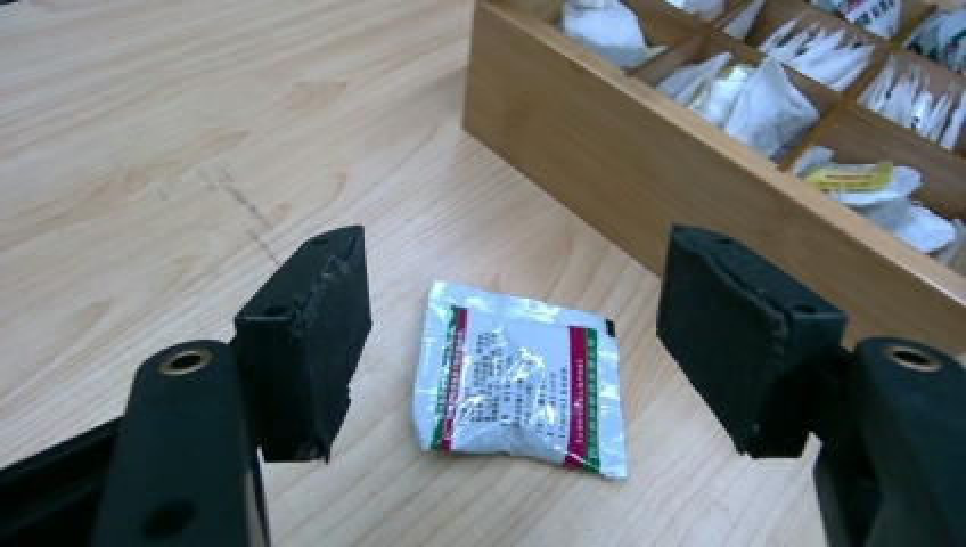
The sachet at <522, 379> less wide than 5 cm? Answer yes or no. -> No.
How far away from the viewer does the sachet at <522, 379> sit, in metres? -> Around 0.190 m.
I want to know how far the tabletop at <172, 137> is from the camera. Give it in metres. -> Around 0.256 m.
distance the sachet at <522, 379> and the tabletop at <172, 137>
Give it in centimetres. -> Around 21.9 cm.
